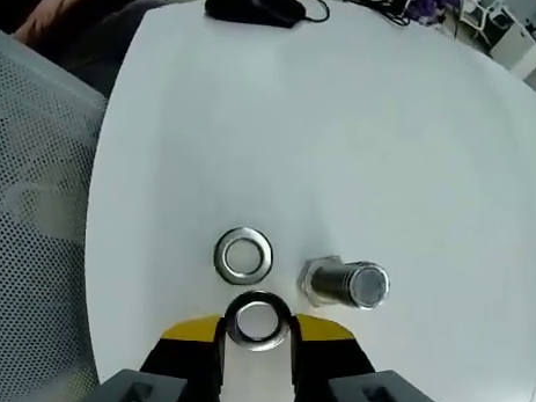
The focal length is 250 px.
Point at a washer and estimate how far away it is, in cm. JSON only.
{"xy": [240, 234], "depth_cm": 15.3}
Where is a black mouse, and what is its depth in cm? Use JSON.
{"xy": [240, 2], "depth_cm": 19.2}
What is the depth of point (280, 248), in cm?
15.2
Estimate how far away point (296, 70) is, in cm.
19.0
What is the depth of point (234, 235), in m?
0.153
